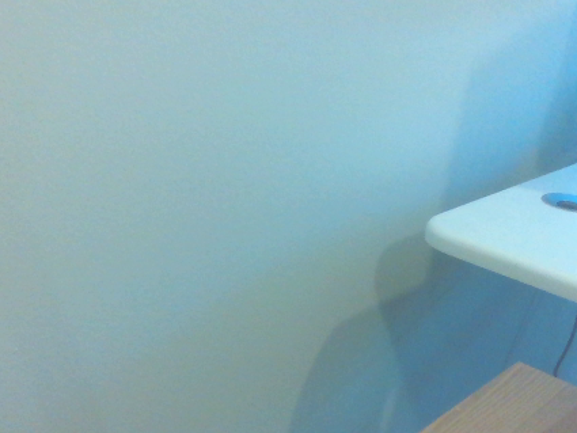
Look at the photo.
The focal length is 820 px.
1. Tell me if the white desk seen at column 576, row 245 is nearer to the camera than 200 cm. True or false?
true
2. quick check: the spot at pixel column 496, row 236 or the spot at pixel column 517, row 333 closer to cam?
the spot at pixel column 496, row 236
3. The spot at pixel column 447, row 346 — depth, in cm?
122.1 cm
